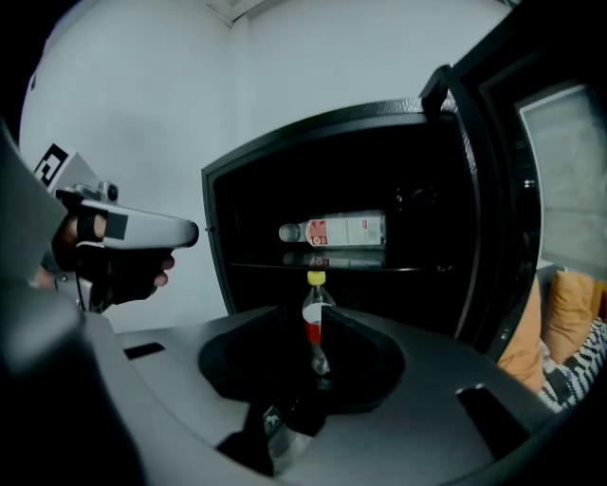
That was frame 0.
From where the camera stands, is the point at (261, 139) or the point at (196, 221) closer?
The point at (261, 139), I think.
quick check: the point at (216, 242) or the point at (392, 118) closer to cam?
Looks like the point at (392, 118).
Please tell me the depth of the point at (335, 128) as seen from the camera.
It's 128mm away.
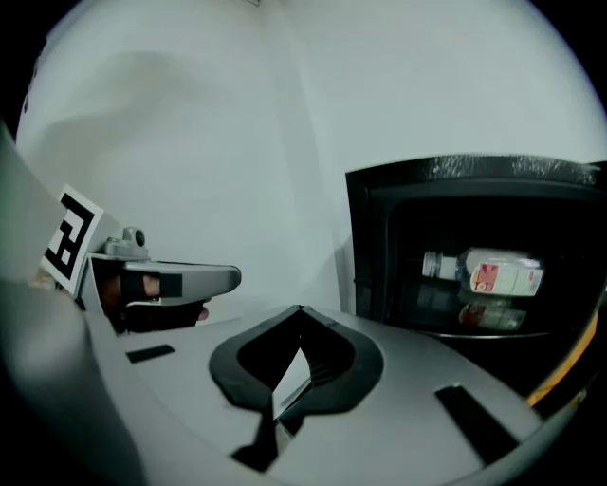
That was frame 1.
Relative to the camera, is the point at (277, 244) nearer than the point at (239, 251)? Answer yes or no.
no
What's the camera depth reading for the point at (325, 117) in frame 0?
Maybe 129mm.
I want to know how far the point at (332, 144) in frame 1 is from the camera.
Depth: 446mm.
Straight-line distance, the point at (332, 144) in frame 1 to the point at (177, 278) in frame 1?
Estimated: 544mm.
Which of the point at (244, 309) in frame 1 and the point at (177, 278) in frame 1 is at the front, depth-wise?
That's the point at (177, 278) in frame 1.
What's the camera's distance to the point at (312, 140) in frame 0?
Somewhere near 138mm.
